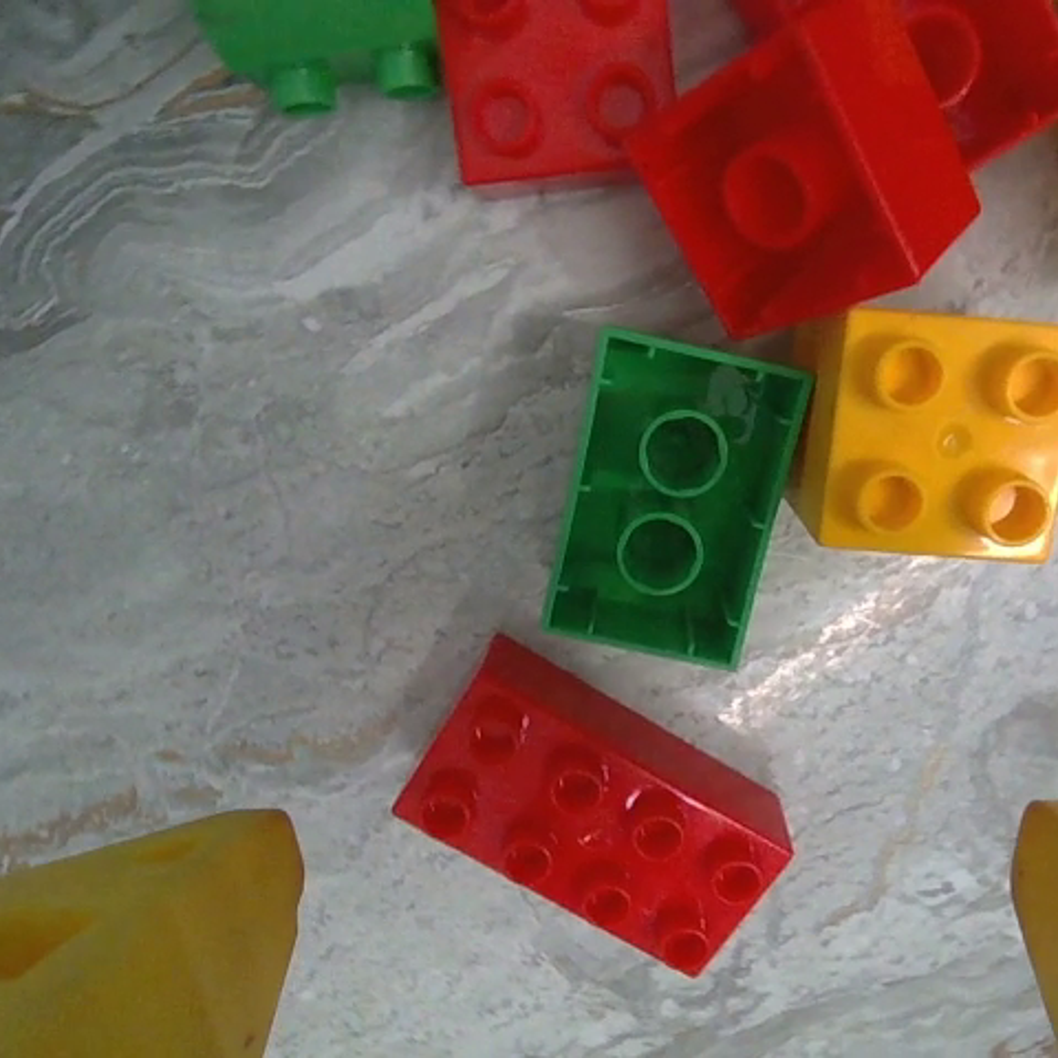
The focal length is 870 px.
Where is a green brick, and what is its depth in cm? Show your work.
Location: (691, 428)
Edges: (642, 649), (708, 352)
Size in pixels = √((708 - 642)² + (649 - 352)²) = 304 px
Real size ≈ 4.7 cm
Depth = focal length × real size / size in pixels = 870 × 4.7 / 304 = 13.5 cm
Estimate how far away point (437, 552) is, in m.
0.156
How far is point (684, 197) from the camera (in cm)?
11.6
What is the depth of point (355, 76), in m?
0.130
